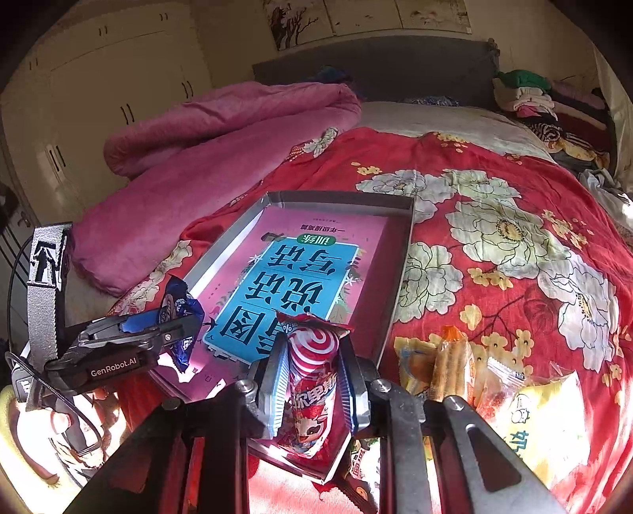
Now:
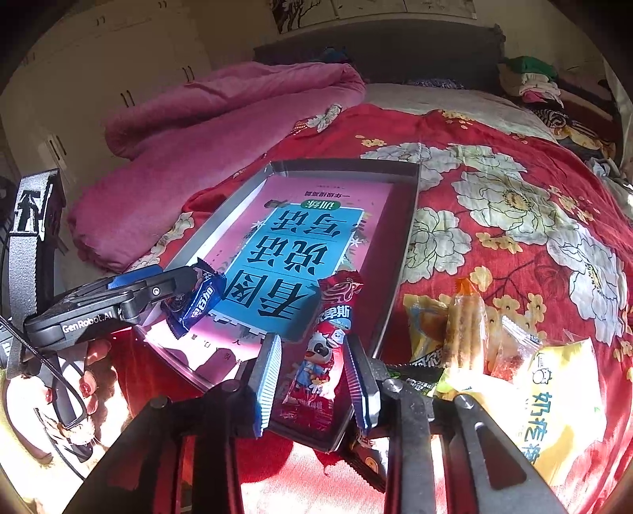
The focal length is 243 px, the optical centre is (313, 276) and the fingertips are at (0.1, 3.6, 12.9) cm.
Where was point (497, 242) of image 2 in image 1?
[488, 278]
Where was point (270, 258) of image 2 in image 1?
[267, 296]
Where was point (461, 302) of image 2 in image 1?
[448, 347]
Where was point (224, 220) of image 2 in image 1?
[222, 253]
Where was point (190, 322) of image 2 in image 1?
[190, 357]
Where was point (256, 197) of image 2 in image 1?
[253, 229]
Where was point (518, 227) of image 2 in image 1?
[510, 260]
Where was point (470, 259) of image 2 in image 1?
[461, 298]
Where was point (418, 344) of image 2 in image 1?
[407, 385]
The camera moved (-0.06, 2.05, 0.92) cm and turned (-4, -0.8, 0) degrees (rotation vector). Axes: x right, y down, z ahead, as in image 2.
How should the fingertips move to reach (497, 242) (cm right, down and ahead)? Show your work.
Match in image 1: (488, 278)
Lens distortion: too large to triangulate
Estimated depth ≈ 18.0 cm
Right of the camera ≈ 17.4 cm
Down from the camera ≈ -3.3 cm
Offset = (right, down, depth) - fingertips = (17.4, -3.3, 18.0) - (0.1, 3.6, 12.9) = (17.3, -6.9, 5.1) cm
Between the fingers? no
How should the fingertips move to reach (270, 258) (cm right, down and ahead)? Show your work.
Match in image 1: (267, 296)
Lens distortion: small
With the camera's turn undone = (267, 296) rotated by (4, 0.8, 0) degrees = (271, 279)
Shift in y = 279 - 258 = 21 px
Pixels from centre = 279 - 276 = 3 px
Depth = (focal length * move down - pixels from centre * move ahead) / shift = (243 * 2.05 - 3 * 0.92) / 21 = (498.15 - 2.76) / 21 = 495.39 / 21 = 23.6 cm
Right of the camera = (x - centre x) * depth / focal length = (270 - 313) * 23.6 / 243 = -4.2 cm
Down from the camera = (y - centre y) * depth / focal length = (258 - 276) * 23.6 / 243 = -1.7 cm
Offset = (right, down, depth) - fingertips = (-4.2, -1.7, 23.6) - (0.1, 3.6, 12.9) = (-4.3, -5.3, 10.7) cm
Between the fingers? no
